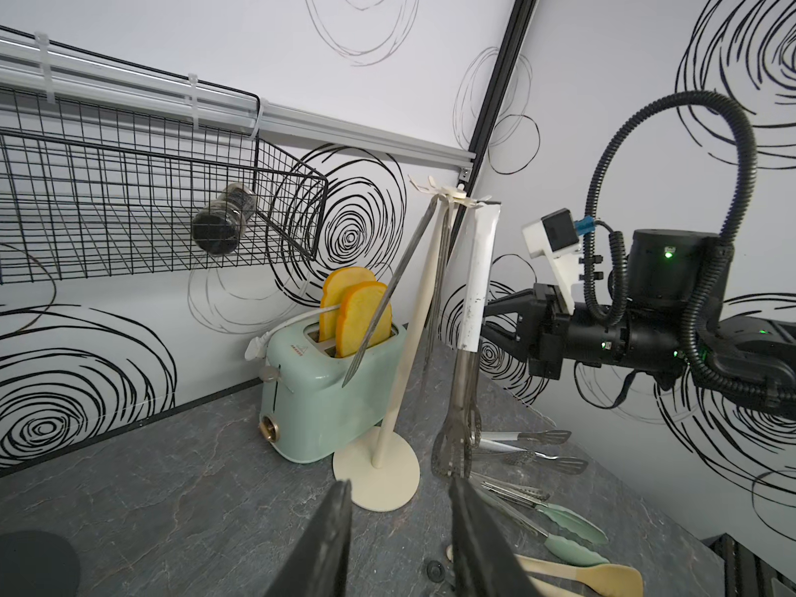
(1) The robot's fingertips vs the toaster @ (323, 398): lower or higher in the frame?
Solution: Lower.
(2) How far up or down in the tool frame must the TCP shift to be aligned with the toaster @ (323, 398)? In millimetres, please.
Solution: down 216
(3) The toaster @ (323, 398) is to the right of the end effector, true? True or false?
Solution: False.
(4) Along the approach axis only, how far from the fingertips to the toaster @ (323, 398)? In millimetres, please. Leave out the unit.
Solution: 275
